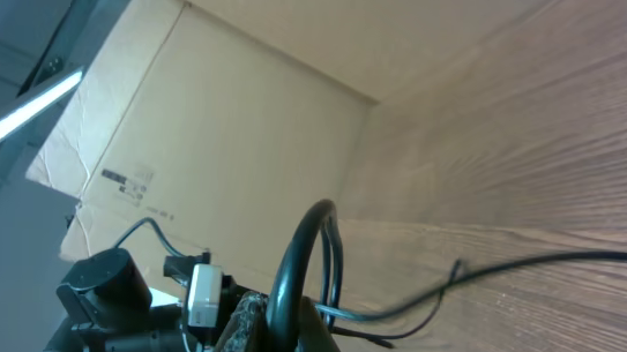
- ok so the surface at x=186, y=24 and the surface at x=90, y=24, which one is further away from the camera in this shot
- the surface at x=90, y=24
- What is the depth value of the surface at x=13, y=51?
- ~2.748 meters
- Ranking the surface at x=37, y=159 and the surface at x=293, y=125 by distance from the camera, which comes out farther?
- the surface at x=293, y=125
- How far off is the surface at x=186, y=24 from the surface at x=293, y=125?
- ~0.431 meters
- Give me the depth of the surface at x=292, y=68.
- ~1.169 meters
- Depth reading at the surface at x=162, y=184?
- ~1.004 meters
